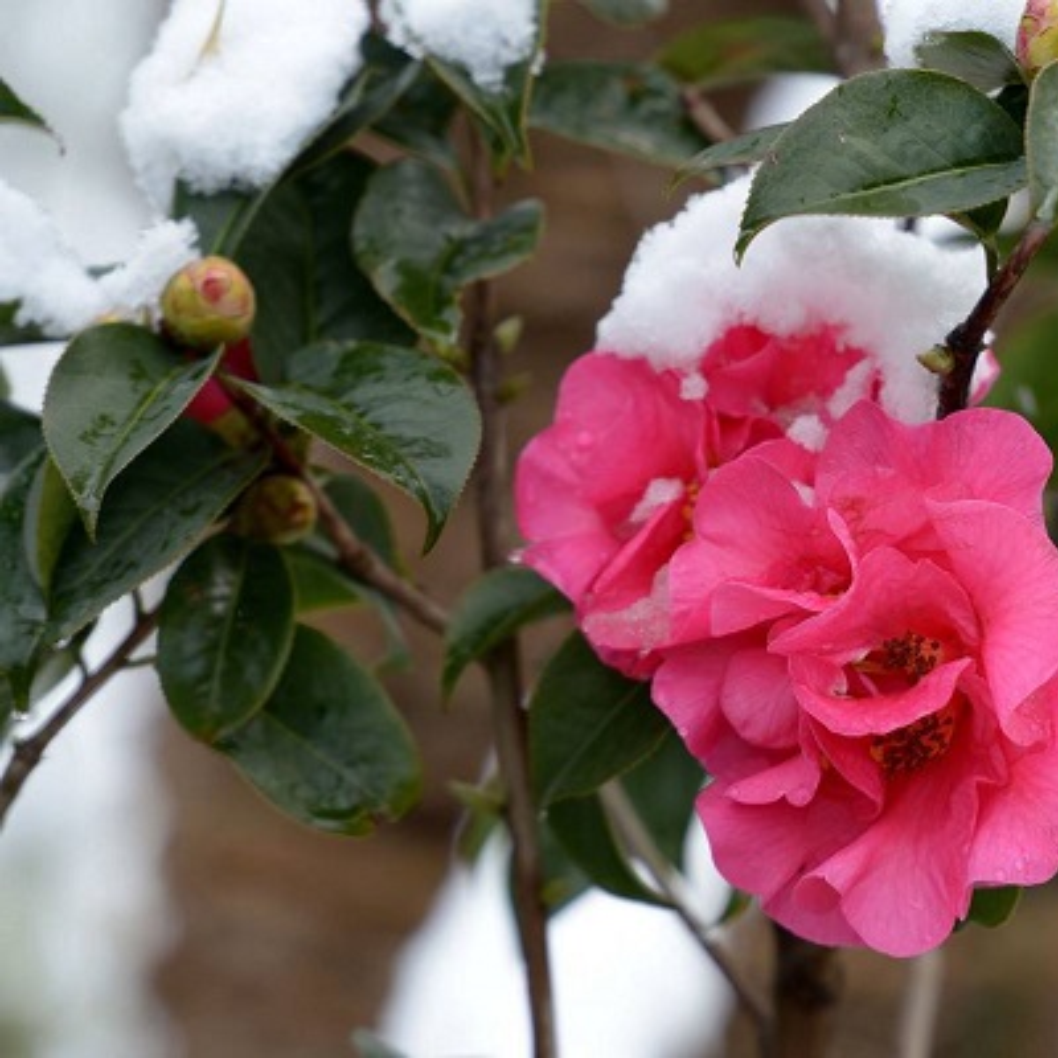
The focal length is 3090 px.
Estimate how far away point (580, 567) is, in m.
0.559
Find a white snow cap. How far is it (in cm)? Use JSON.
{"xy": [794, 292], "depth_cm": 56.1}
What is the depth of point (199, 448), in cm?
58.6
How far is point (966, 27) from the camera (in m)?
0.530
